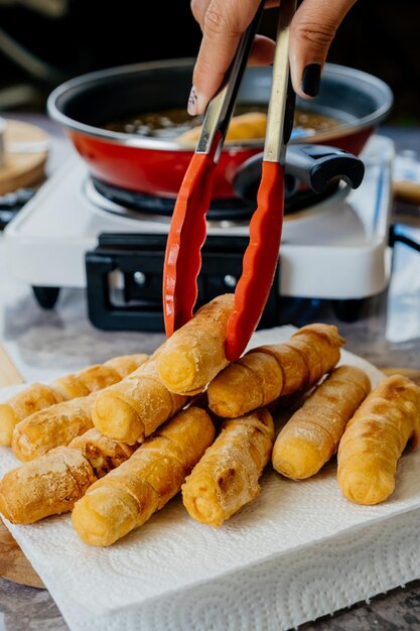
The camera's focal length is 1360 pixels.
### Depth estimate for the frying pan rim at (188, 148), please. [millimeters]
Roughly 909mm from the viewpoint.

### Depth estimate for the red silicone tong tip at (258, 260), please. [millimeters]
Roughly 737mm from the viewpoint.

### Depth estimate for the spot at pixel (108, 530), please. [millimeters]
Roughly 693mm from the viewpoint.

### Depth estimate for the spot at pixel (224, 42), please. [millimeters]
Roughly 770mm from the viewpoint.

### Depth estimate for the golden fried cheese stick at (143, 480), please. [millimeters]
Roughly 712mm from the viewpoint.

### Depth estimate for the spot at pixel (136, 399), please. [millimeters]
Roughly 724mm from the viewpoint.

